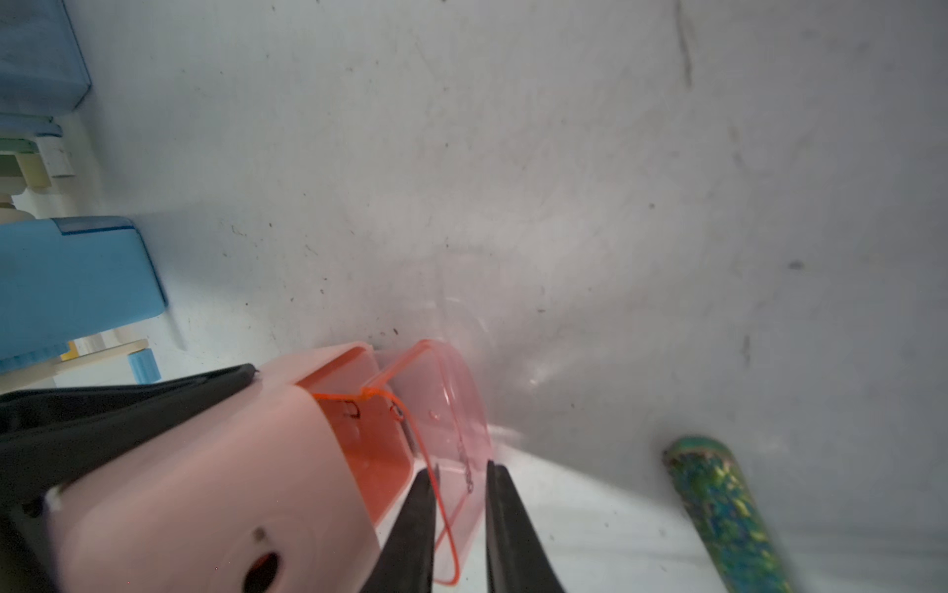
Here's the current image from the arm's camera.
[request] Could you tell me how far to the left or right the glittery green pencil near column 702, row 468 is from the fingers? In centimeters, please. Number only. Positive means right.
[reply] +5.6
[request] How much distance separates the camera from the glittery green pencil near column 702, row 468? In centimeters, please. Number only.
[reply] 7.7
